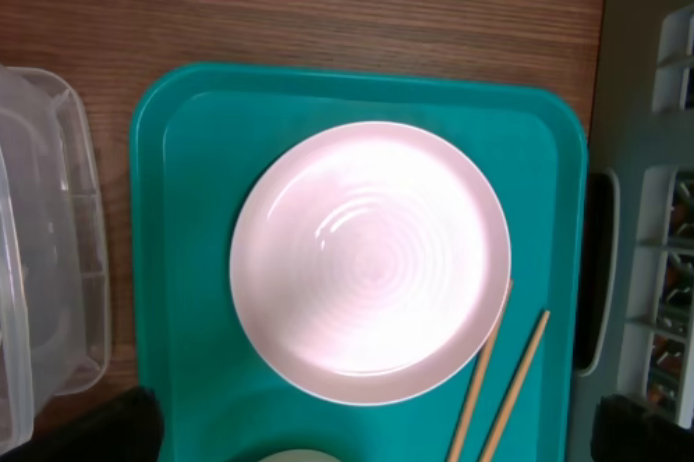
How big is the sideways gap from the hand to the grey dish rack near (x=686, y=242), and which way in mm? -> right by 188
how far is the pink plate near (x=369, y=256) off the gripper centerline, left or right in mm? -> left by 6
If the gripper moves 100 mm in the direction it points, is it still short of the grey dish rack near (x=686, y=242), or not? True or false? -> True.
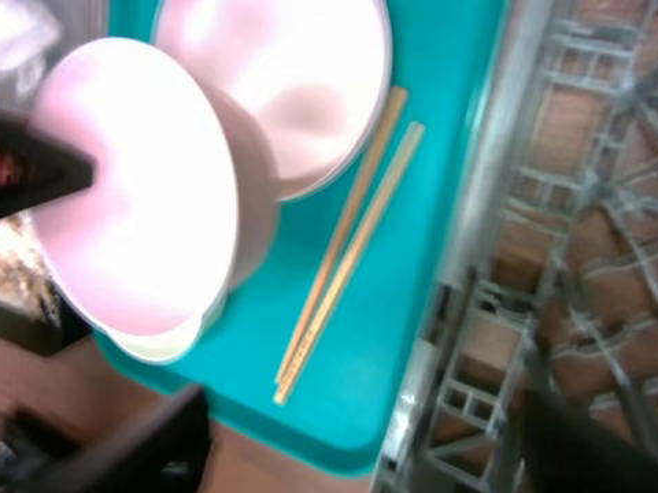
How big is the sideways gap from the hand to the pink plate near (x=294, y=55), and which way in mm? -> left by 51
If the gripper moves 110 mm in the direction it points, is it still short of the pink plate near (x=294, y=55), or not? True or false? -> True.
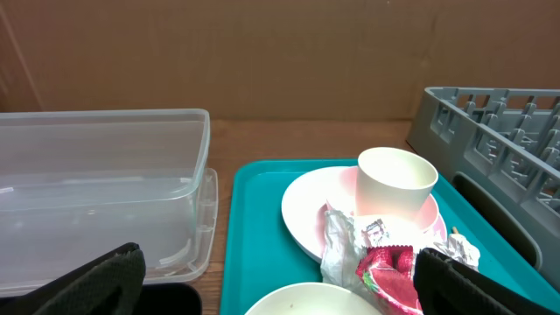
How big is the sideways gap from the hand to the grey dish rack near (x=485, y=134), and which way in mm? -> right by 262
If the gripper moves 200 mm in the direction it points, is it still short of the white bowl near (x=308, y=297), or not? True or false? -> False.
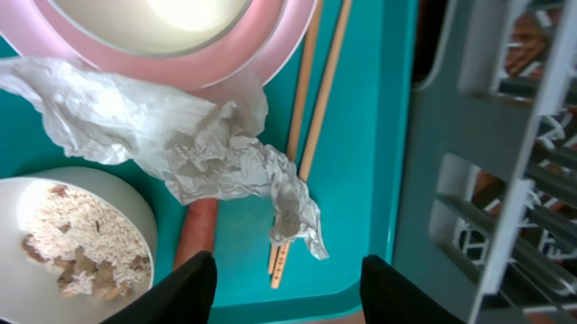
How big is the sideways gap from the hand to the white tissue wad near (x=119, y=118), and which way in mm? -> left by 81
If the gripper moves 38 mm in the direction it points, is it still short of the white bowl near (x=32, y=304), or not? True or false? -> True.
